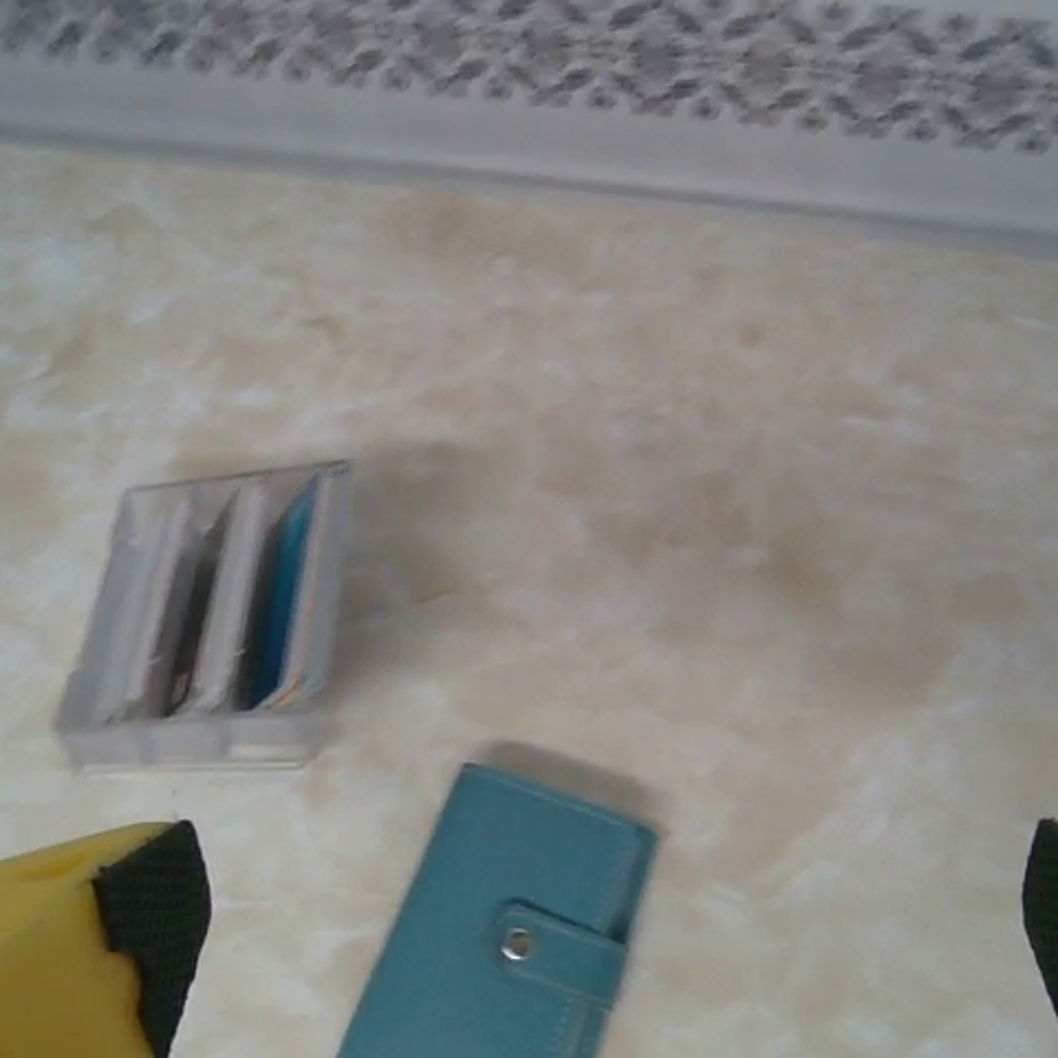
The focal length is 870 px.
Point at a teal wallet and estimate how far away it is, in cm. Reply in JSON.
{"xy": [503, 959], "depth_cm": 28.5}
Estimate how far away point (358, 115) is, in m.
0.51
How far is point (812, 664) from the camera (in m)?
0.36
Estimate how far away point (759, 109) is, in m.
0.47
